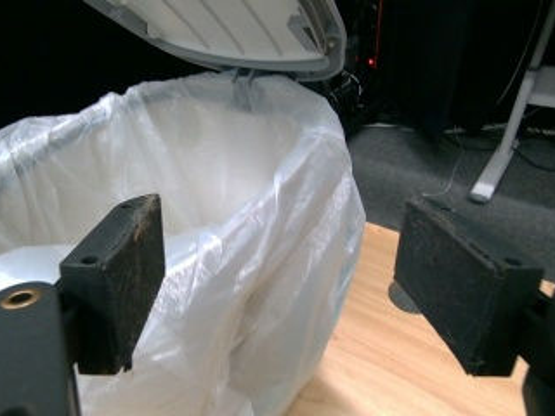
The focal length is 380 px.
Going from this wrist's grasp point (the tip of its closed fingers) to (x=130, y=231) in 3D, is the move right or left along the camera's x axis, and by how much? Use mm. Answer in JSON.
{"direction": "left", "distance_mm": 32}

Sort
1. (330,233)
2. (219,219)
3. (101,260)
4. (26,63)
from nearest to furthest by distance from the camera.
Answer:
(101,260), (330,233), (219,219), (26,63)

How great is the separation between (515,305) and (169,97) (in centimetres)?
28.4

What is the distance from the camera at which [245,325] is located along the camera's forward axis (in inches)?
7.73

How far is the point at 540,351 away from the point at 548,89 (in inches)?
69.14

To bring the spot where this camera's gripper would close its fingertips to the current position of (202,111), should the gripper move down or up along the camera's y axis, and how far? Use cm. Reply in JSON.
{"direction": "up", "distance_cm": 8.5}

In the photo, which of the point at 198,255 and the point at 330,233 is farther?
the point at 330,233

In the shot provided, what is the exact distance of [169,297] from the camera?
0.137 metres

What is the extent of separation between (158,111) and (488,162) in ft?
5.447

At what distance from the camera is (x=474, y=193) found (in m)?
1.448

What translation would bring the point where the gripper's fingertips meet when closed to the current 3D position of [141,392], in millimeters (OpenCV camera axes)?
(-52, 64, 27)

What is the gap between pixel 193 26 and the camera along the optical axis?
0.258 m

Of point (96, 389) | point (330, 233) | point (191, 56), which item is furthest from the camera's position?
point (191, 56)

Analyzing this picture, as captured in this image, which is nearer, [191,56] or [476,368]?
[476,368]

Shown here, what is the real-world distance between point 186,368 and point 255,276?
0.044 meters

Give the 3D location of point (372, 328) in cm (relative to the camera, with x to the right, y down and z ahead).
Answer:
(9.4, 12.1, 38.6)

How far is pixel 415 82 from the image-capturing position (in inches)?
64.28

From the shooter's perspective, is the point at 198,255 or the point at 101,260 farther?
the point at 198,255

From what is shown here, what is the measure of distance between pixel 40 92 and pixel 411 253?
103.8 cm

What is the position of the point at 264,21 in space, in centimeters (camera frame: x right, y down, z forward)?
(-0.8, -10.8, 21.8)

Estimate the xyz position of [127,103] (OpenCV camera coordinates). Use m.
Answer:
(-0.118, -0.083, 0.288)

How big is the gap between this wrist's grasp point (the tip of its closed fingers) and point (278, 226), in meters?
0.058

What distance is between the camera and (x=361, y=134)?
6.252 feet

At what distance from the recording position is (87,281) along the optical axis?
0.214ft

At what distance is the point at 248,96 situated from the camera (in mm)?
273

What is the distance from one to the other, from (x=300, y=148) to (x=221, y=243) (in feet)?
0.253

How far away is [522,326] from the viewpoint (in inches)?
2.83
